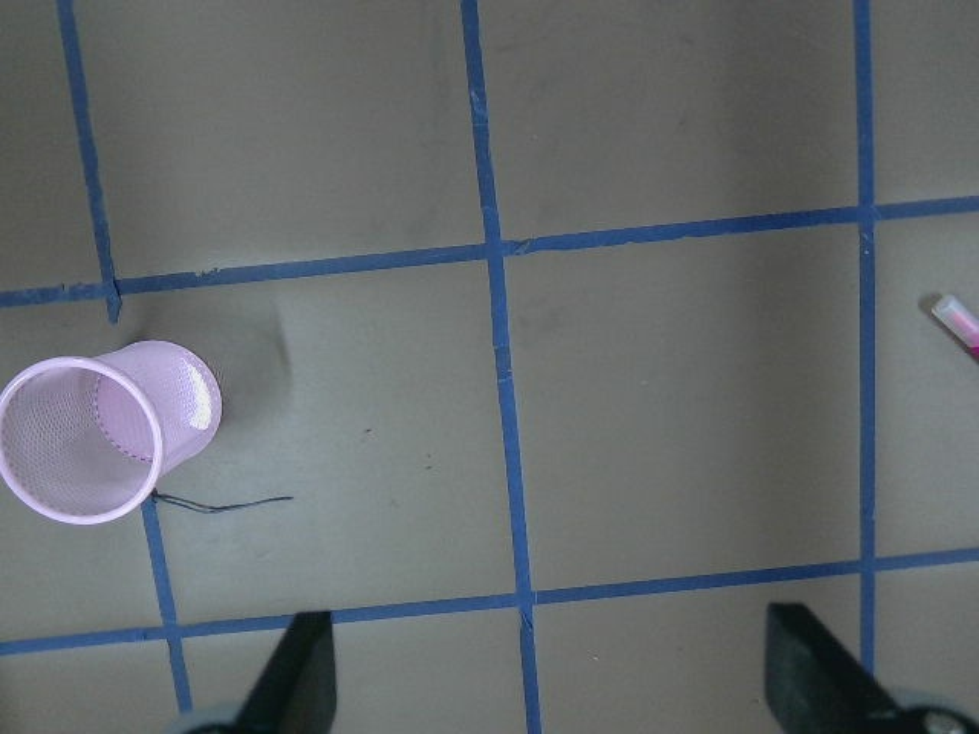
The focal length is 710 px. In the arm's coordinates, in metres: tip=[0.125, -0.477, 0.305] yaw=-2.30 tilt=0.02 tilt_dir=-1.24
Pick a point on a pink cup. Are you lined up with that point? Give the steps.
Pink cup: pixel (94, 428)
Where the gripper would land: (508, 408)
Error right in the image ≈ -0.260 m
Error up in the image ≈ -0.002 m
Image right, in the arm's axes = (cos(yaw), sin(yaw)) = (cos(-2.30), sin(-2.30)) = (-0.666, -0.746)
Image up, in the arm's axes = (-sin(yaw), cos(yaw)) = (0.746, -0.666)
Move = error right × image right + error up × image up = -0.260 × (-0.666, -0.746) + (-0.002) × (0.746, -0.666) = (0.172, 0.195) m
New position = tip + move = (0.125, -0.477) + (0.172, 0.195) = (0.297, -0.282) m
Length of the move = √(0.172² + 0.195²) = 0.260 m
Lined up (within 0.02 m)? 0.260 ≥ 0.02, so no
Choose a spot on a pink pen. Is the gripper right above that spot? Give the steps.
Pink pen: pixel (950, 312)
Where the gripper would land: (508, 408)
Error right in the image ≈ 0.286 m
Error up in the image ≈ 0.056 m
Image right, in the arm's axes = (cos(yaw), sin(yaw)) = (cos(-2.30), sin(-2.30)) = (-0.666, -0.746)
Image up, in the arm's axes = (-sin(yaw), cos(yaw)) = (0.746, -0.666)
Move = error right × image right + error up × image up = 0.286 × (-0.666, -0.746) + 0.056 × (0.746, -0.666) = (-0.149, -0.251) m
New position = tip + move = (0.125, -0.477) + (-0.149, -0.251) = (-0.024, -0.728) m
Length of the move = √((-0.149)² + (-0.251)²) = 0.292 m
Lined up (within 0.02 m)? 0.292 ≥ 0.02, so no
